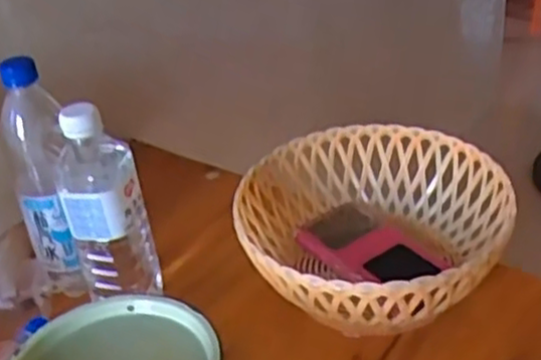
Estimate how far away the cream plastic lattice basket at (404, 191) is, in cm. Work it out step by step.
Edge pixels: (232, 221), (515, 221)
Physical span ≈ 26.9 cm
Span in the image = 515 − 232 = 283 px
Focal length ≈ 730 px
Distance = focal length × physical span ÷ span in the image = 730 × 26.9 ÷ 283 = 69.4 cm
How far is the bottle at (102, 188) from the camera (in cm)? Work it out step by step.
Edge pixels: (78, 102), (124, 293)
Physical span ≈ 17.6 cm
Span in the image = √((124 − 78)² + (293 − 102)²) = 196 px
Distance = focal length × physical span ÷ span in the image = 730 × 17.6 ÷ 196 = 65.6 cm
